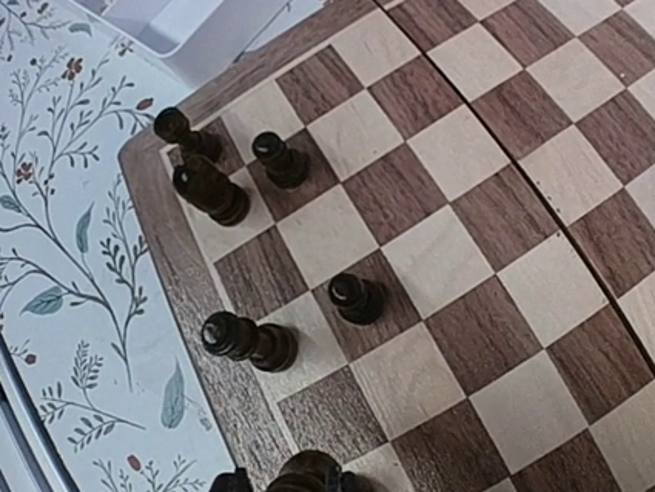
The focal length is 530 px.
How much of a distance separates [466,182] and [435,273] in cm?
3.5

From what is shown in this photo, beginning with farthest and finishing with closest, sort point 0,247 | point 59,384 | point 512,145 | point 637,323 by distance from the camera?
1. point 0,247
2. point 59,384
3. point 512,145
4. point 637,323

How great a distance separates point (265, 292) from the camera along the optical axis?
0.643 feet

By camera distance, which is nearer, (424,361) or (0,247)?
(424,361)

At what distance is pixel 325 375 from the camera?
0.593 ft

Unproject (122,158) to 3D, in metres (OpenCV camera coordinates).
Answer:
(-0.098, -0.042, 0.236)

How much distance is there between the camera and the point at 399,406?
0.171 m

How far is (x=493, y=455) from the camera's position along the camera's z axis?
0.516ft

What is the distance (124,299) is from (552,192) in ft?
0.644

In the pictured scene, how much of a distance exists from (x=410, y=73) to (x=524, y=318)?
10.7cm

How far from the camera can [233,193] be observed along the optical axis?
7.81 inches

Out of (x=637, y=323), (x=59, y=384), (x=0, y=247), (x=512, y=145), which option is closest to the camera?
(x=637, y=323)

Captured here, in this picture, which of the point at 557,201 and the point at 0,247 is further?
the point at 0,247

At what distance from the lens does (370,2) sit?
8.75 inches

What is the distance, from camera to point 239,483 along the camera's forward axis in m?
0.084

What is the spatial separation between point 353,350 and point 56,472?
0.558 ft

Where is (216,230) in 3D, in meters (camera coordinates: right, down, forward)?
(-0.045, -0.006, 0.210)

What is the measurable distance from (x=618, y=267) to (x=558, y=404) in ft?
0.165

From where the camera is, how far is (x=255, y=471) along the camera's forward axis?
177 millimetres

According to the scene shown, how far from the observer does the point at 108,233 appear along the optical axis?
25.7 cm

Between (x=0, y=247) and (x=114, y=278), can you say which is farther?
(x=0, y=247)

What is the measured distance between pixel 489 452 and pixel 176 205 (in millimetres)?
158

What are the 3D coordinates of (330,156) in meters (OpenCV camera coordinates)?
(0.001, -0.035, 0.205)
